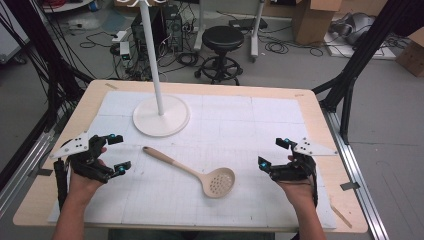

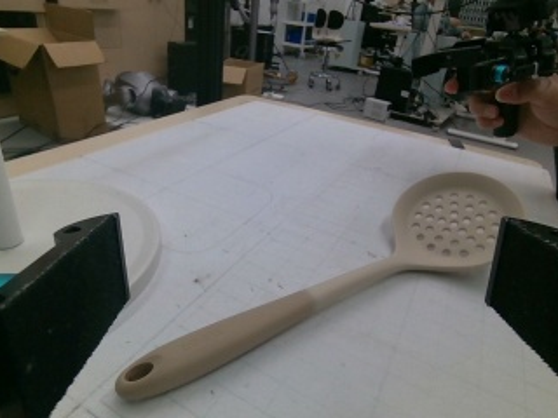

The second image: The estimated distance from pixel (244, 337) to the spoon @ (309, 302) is 51 millimetres.
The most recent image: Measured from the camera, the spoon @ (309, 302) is 245 millimetres away.
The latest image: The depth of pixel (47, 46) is 1841 millimetres.
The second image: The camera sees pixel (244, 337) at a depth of 215 millimetres.
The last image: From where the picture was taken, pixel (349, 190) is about 440 millimetres away.
